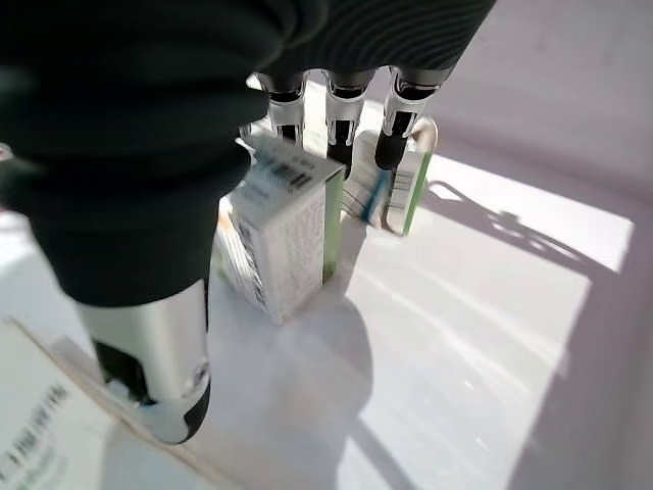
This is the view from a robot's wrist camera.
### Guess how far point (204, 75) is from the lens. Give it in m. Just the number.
0.049

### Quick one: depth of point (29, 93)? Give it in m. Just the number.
0.041

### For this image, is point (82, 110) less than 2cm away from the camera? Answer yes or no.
no

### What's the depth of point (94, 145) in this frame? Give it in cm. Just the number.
4.5

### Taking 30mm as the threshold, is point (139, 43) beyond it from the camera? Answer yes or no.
yes

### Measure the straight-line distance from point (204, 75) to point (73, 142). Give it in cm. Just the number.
2.1

